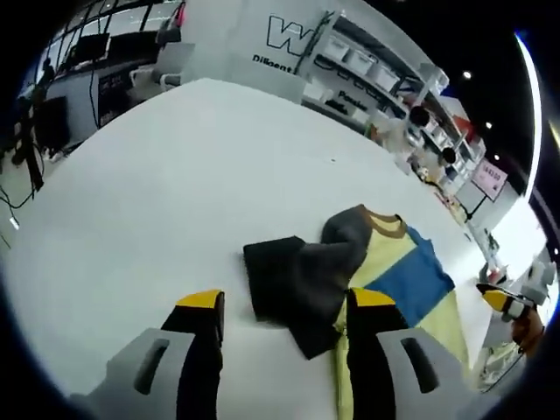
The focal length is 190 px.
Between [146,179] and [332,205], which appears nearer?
[146,179]

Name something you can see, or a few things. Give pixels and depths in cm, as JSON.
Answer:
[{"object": "desk", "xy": [174, 192], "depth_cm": 17.4}, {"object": "shirt", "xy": [397, 272], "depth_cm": 22.6}]

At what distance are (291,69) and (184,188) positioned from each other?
8.336ft

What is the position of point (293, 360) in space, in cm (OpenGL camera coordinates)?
(0.7, -11.5, -10.8)

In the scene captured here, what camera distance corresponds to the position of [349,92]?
87.89 inches

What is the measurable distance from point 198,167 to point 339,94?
2765 millimetres

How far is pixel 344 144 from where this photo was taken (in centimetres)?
59.0

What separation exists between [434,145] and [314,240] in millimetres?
3679

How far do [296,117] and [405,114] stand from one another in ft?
8.08

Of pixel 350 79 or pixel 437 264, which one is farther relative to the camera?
pixel 350 79

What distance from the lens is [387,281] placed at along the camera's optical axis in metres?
0.20

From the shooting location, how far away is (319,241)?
0.697ft

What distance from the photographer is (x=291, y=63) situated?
1.88m

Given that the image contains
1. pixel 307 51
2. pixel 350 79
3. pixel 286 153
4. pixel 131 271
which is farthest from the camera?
pixel 350 79

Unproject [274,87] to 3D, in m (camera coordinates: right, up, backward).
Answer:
(-0.056, 0.657, -0.837)

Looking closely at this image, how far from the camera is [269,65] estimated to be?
1860mm

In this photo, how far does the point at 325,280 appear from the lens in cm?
14.7

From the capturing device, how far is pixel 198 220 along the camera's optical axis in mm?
166
